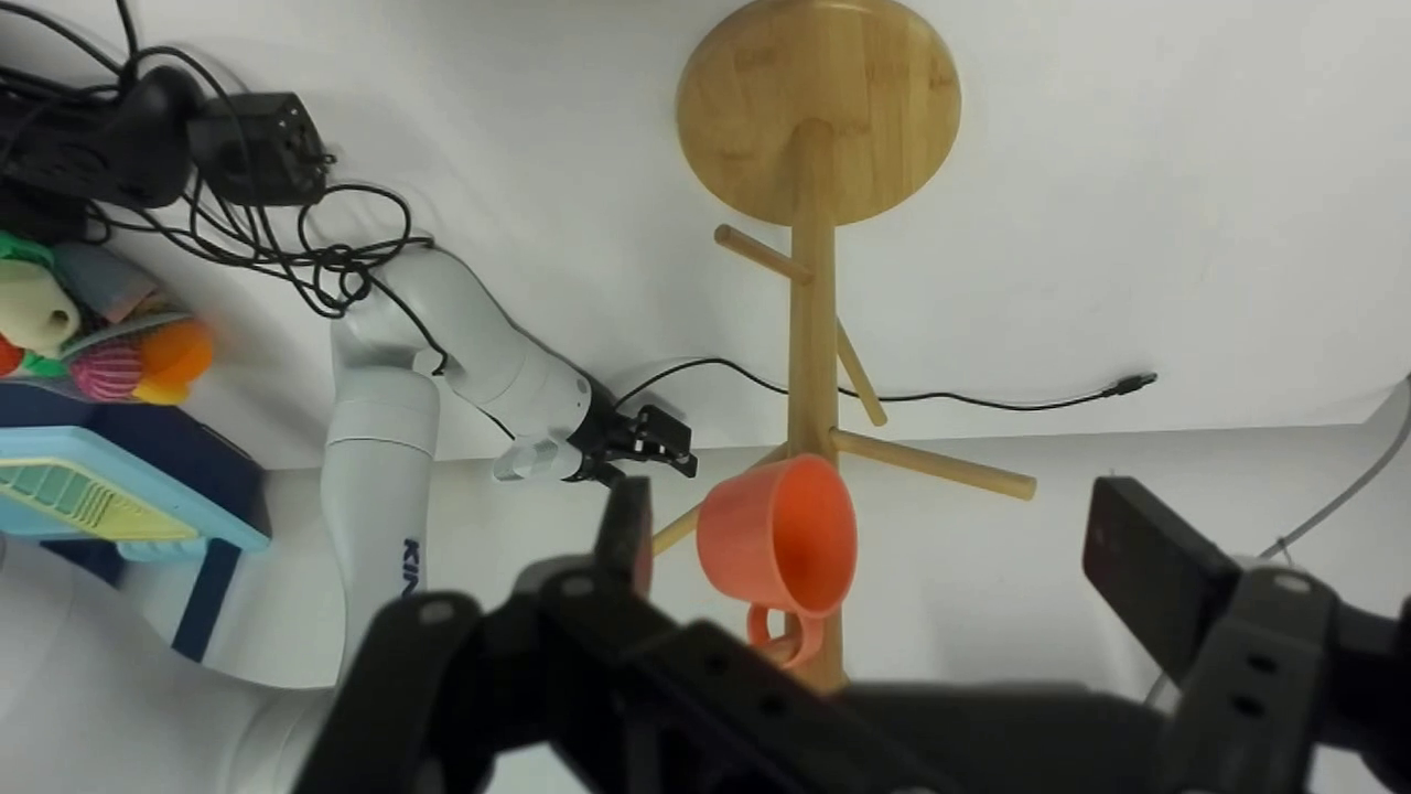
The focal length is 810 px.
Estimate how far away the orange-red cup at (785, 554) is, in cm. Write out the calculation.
Physical size: about 6.9 cm
Endpoints: (750, 471), (822, 639)
Apparent size = sqrt((822 - 750)^2 + (639 - 471)^2) = 183 px
Distance = focal length * physical size / apparent size = 810 * 6.9 / 183 = 30.5 cm
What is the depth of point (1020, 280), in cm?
60.7
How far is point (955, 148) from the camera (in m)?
0.500
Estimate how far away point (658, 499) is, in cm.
87.9
